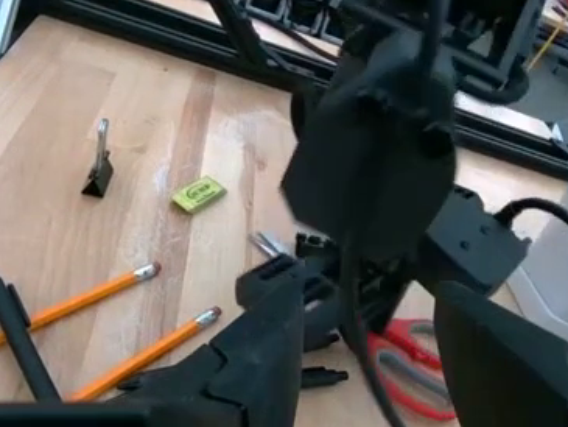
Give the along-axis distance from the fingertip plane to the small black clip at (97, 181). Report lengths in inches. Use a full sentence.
The axial distance from the jaws to the small black clip at (97, 181) is 9.7 inches.

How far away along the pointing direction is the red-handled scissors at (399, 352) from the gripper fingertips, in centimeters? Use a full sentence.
Only counting the approach direction, the red-handled scissors at (399, 352) is forward of the fingertip plane by 21.0 centimeters.

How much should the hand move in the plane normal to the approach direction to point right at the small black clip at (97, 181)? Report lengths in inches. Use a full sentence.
The in-plane displacement from the gripper axis to the small black clip at (97, 181) amounts to 6.7 inches to the left and 1.9 inches down.

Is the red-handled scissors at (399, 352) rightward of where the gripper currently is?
yes

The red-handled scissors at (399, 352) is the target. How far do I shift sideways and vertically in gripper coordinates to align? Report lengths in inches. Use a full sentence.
To center the red-handled scissors at (399, 352) on the tool axis, the gripper moves 1.8 inches to the right and 6.5 inches down.

